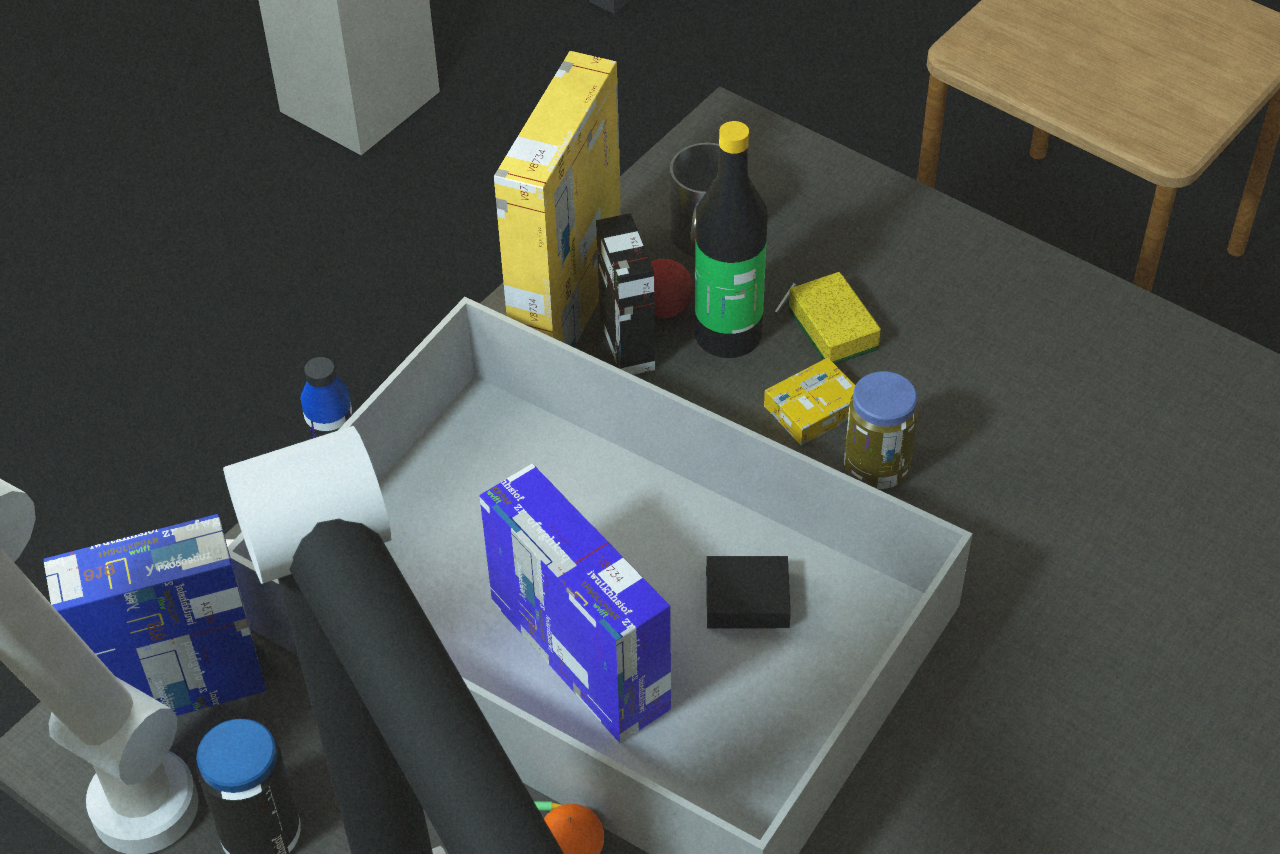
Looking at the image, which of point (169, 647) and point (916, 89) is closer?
point (169, 647)

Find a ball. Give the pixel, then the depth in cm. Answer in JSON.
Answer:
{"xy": [671, 288], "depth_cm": 227.2}

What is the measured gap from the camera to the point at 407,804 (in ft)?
5.168

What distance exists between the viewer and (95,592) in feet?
5.997

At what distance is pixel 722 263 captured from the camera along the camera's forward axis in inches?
85.36

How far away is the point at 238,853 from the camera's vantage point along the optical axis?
1.860 meters

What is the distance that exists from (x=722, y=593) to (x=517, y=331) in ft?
1.182

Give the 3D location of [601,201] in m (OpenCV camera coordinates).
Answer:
(-0.042, -0.247, 2.244)

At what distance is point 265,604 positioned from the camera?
6.529 ft

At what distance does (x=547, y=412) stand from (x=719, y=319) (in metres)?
0.213

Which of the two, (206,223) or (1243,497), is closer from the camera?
(1243,497)

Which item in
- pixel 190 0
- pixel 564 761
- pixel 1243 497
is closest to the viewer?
pixel 564 761

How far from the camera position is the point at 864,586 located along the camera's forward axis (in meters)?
2.073

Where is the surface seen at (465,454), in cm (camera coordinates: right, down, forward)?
(-18.7, 2.9, 219.2)

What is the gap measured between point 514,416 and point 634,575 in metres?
0.406

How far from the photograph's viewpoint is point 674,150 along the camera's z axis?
2.502 metres

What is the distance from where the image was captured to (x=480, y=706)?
6.147 feet

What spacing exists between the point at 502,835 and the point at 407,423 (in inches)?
37.65
